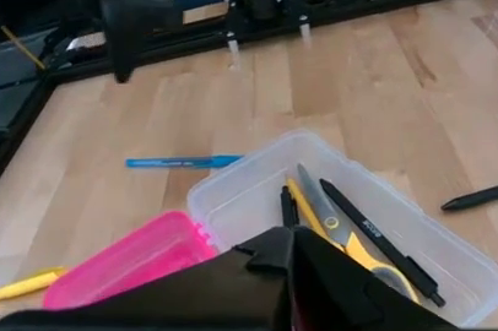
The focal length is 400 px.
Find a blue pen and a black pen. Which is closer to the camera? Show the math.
Blue pen: at (158, 162), depth ≈ 44.2 cm
Black pen: at (417, 276), depth ≈ 27.1 cm
Depths: 27.1 < 44.2
Closer: black pen
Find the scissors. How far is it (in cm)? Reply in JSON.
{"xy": [321, 217], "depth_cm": 32.6}
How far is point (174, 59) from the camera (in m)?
0.618
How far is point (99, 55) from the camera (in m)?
0.671
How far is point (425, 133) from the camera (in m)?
0.379
